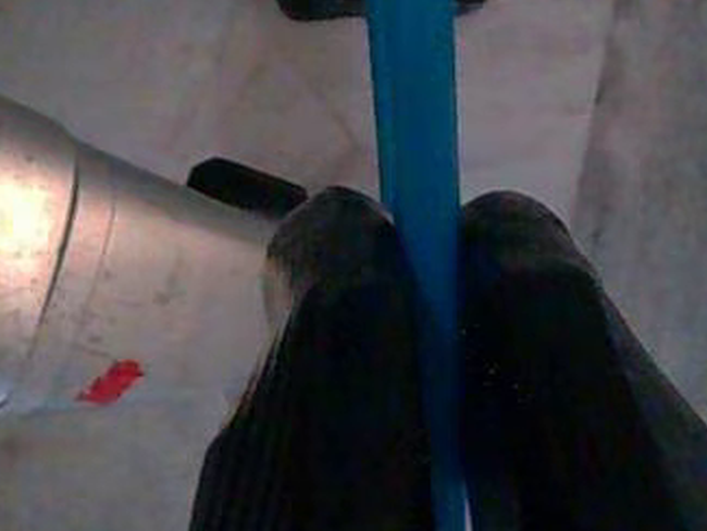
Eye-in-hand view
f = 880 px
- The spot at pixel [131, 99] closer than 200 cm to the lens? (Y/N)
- Y.
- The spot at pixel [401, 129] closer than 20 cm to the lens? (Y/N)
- Y.
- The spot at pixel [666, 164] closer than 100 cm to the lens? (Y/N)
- Y.
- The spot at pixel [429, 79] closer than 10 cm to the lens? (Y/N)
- Y.
